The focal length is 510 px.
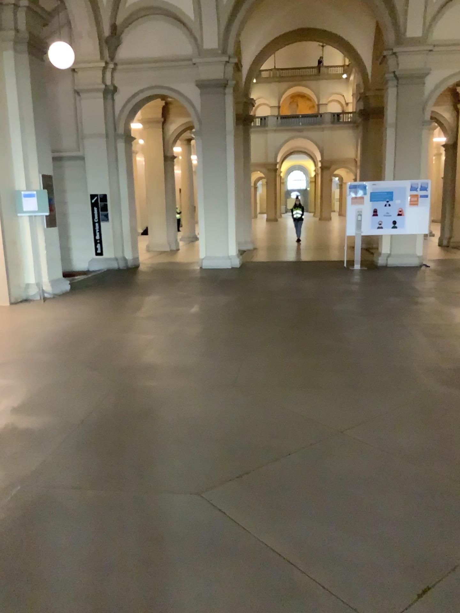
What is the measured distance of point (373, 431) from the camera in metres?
3.44

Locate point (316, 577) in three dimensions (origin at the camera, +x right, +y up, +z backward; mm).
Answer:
(358, -1140, -2105)

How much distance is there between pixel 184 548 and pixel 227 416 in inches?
57.1

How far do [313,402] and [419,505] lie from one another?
4.59ft

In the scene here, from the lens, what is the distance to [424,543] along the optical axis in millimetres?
2307

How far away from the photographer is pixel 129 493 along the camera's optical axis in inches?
108

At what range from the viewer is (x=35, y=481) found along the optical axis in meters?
2.88

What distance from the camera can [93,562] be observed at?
2.22 metres

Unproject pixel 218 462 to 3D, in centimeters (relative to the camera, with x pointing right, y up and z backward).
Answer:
(-7, -97, -306)

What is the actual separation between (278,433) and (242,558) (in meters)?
1.25

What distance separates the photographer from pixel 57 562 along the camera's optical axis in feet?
7.29

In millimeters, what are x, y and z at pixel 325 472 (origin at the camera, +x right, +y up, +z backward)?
(553, -983, -2928)

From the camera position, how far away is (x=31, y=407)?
12.9 feet

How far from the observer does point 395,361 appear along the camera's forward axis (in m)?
4.84

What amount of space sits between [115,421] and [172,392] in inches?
25.6

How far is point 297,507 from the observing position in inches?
102
